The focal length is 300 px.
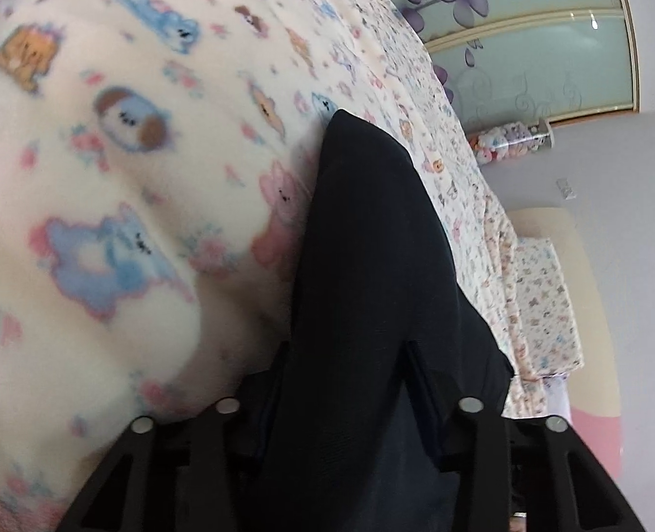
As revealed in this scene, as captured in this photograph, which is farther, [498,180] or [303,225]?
[498,180]

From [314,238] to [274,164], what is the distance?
1.39 inches

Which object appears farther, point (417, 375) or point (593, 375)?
point (593, 375)

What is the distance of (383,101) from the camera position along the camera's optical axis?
29.2 centimetres

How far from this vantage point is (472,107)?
178.6 centimetres

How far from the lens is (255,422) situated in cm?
6.9

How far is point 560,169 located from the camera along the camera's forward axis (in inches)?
58.55

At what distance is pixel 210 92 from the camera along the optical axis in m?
0.092

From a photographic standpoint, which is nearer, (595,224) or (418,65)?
(418,65)

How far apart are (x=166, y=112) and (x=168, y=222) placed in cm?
3.6

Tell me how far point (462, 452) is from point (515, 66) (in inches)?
91.57

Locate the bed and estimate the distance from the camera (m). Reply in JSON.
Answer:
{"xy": [108, 201], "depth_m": 0.061}

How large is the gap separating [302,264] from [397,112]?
0.942ft

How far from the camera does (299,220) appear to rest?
12.6cm

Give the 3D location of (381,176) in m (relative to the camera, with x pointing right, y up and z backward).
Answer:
(0.026, 0.045, -0.142)

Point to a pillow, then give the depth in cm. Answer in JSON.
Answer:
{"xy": [543, 309], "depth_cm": 98.4}

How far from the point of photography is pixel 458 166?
78.2 cm

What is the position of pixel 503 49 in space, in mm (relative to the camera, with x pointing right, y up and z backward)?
(1124, 1474, -1334)

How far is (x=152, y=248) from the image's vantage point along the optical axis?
71mm
